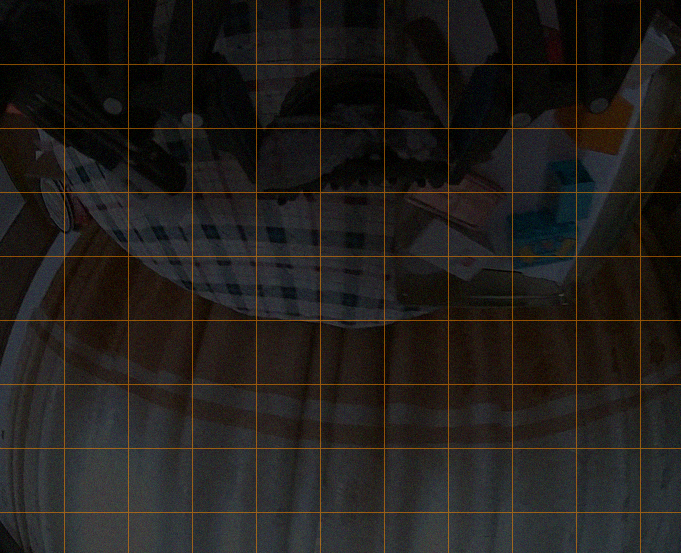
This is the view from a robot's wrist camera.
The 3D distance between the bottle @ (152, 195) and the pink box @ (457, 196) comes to 8.0 in.
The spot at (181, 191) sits 6.1 in from the camera.
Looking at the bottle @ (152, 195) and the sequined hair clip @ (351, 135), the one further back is the bottle.
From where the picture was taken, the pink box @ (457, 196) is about 7.7 in away.
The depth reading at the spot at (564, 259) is 8.2 in.
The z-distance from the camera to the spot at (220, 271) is 14.6 in.
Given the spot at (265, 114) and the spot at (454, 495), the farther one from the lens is the spot at (454, 495).
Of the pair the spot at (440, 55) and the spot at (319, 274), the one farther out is the spot at (319, 274).
